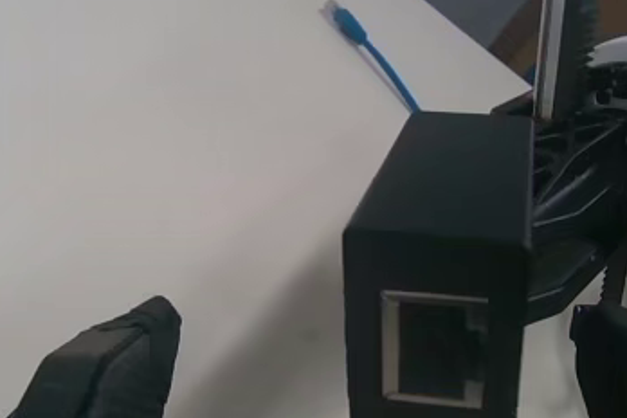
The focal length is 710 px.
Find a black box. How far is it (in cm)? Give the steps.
Position in the image: (436, 236)
Opposite edges: (349, 362), (520, 369)
Size in the image = sqrt((520 - 349)^2 + (369 - 362)^2) = 171 px
True size: about 2.0 cm
Depth = focal length * true size / size in the image = 710 * 2.0 / 171 = 8.3 cm
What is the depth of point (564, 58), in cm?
16.4
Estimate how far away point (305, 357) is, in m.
0.238
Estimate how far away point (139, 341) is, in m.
0.088
